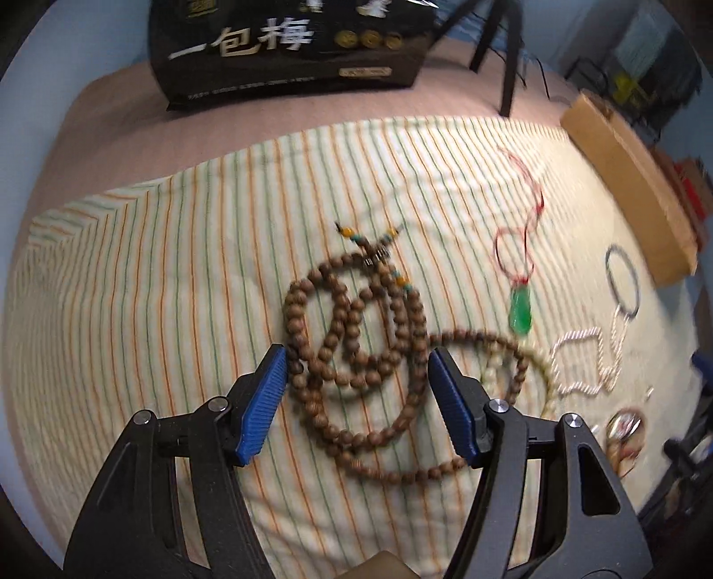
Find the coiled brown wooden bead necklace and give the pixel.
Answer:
(357,339)

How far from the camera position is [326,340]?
123mm

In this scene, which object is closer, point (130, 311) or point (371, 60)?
point (130, 311)

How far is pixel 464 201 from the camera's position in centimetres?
16.5

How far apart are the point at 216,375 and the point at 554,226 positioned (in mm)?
244

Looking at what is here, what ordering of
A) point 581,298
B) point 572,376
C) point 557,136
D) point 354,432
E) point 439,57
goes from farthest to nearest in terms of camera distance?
point 439,57 > point 557,136 > point 581,298 > point 572,376 > point 354,432

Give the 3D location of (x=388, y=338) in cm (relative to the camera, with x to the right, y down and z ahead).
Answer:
(1.5, 2.7, 12.8)

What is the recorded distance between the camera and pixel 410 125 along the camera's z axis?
18.5 centimetres

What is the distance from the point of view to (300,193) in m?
0.150

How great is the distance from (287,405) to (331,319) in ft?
0.149

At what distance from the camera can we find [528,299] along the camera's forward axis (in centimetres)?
14.5

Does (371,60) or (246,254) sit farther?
(371,60)

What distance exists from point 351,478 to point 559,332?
15.0 centimetres

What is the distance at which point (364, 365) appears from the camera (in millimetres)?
121

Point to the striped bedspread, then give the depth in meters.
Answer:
(156, 312), 0.114 meters

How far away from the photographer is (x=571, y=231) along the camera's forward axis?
0.570ft

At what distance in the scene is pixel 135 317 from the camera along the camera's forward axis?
11.1 cm

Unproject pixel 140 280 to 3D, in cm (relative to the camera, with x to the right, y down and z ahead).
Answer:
(-12.0, 0.0, 11.8)

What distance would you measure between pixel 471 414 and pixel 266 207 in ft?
0.453
